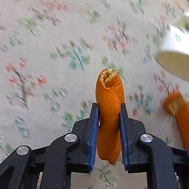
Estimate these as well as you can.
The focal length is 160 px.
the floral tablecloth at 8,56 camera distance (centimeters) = 17
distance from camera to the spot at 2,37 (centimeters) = 17
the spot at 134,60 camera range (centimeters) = 21
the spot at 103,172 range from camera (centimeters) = 16
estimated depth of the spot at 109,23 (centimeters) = 22
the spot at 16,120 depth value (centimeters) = 15
